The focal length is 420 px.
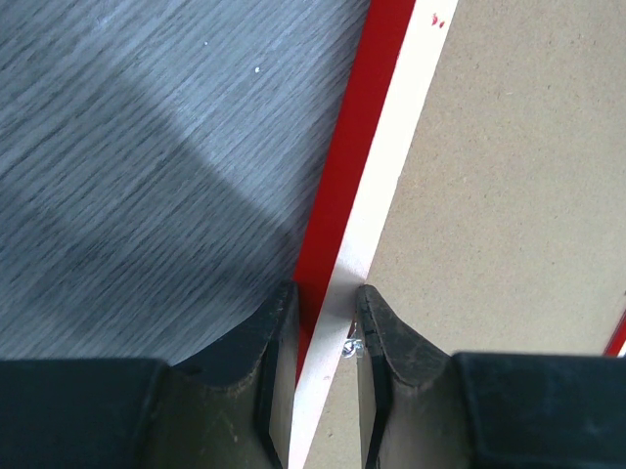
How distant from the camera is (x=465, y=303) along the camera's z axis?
212mm

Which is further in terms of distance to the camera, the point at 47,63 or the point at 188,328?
the point at 188,328

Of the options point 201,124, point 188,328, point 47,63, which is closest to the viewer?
point 47,63

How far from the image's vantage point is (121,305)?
0.12m

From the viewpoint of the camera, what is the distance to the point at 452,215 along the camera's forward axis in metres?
0.18

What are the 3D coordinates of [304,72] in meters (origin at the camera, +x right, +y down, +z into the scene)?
(-0.002, -0.048, 0.125)

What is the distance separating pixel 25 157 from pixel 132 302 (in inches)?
1.89

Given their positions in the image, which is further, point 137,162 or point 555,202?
point 555,202

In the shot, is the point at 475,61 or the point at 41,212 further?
the point at 475,61

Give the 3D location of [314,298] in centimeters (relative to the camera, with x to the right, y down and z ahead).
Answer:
(0.1, 2.1, 14.1)

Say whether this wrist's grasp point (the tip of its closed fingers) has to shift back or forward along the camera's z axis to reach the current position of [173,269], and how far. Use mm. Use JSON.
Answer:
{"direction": "back", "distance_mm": 21}

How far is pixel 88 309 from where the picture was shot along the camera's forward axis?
0.394ft

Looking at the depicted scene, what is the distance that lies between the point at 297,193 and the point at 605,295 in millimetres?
283

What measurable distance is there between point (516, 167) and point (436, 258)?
0.187ft

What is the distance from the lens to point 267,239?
141 millimetres

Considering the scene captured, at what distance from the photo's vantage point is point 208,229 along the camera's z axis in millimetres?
129

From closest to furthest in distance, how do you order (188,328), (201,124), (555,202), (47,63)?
1. (47,63)
2. (201,124)
3. (188,328)
4. (555,202)

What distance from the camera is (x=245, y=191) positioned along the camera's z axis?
130 millimetres

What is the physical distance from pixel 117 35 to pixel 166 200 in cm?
4.2

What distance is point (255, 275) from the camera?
14.5cm

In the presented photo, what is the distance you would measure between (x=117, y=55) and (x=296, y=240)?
0.08 meters

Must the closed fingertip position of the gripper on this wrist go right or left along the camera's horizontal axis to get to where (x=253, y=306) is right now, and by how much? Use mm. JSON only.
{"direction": "left", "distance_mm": 24}

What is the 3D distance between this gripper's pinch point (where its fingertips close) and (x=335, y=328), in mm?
15

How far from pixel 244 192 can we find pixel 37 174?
53mm

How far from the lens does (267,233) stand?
141 millimetres

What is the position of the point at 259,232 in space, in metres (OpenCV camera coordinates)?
(-0.017, -0.001, 0.139)

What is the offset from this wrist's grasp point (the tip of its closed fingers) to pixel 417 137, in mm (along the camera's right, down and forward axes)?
(33, -54, 1)
